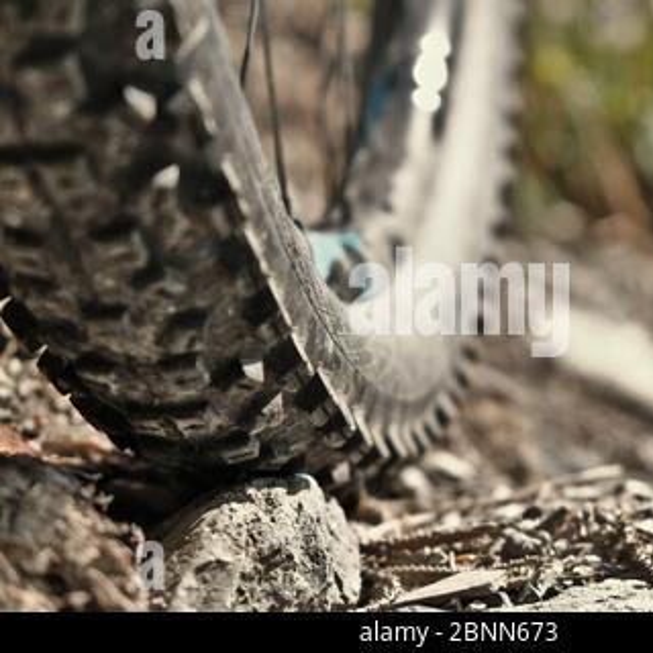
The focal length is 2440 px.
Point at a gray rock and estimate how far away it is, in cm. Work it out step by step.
Pixel: (264, 551)
Edge pixels: (168, 558), (358, 545)
Apparent size = sqrt((358 - 168)**2 + (558 - 545)**2) = 190 px
True size ~ 4.8 cm
Depth = focal length * true size / apparent size = 2440 * 4.8 / 190 = 61.6 cm
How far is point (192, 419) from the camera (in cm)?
61.1
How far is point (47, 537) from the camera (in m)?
0.58
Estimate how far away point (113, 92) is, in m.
0.56
